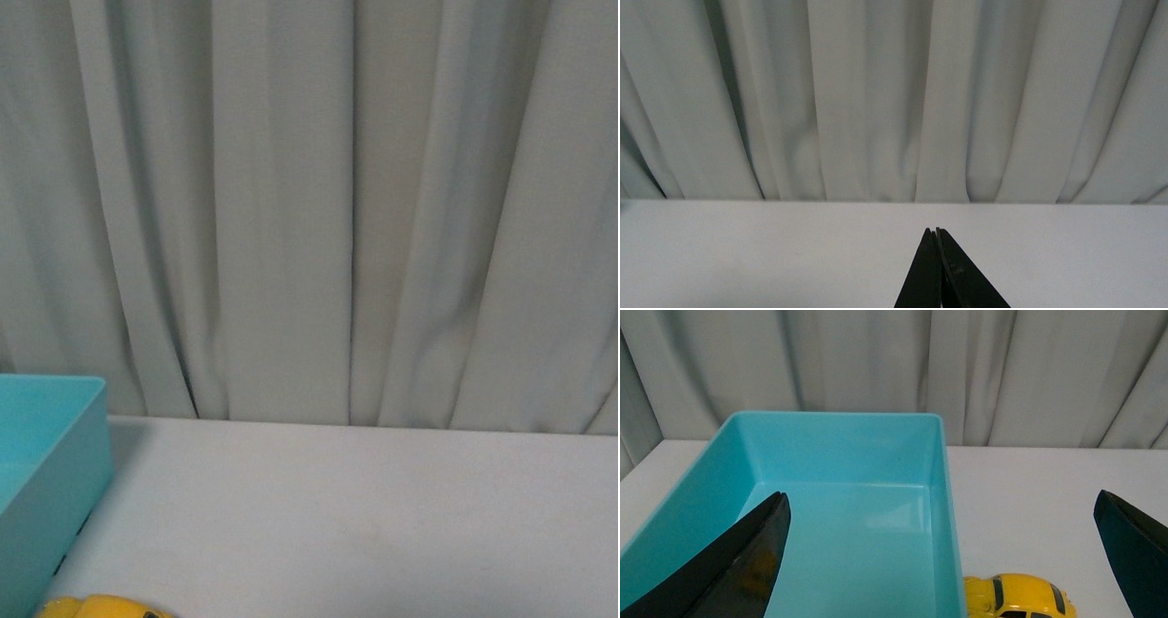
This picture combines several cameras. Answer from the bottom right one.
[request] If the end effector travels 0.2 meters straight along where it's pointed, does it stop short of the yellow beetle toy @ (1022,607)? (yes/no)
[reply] no
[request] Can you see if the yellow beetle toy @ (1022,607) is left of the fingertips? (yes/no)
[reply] no
